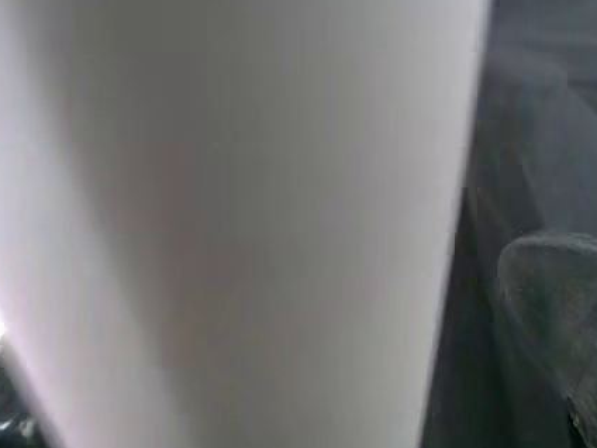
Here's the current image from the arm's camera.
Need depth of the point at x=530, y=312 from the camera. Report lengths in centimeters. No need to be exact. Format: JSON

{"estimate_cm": 8}

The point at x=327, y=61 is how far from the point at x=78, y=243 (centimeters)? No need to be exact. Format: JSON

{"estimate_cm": 4}

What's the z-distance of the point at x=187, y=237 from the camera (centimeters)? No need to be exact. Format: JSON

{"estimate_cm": 7}

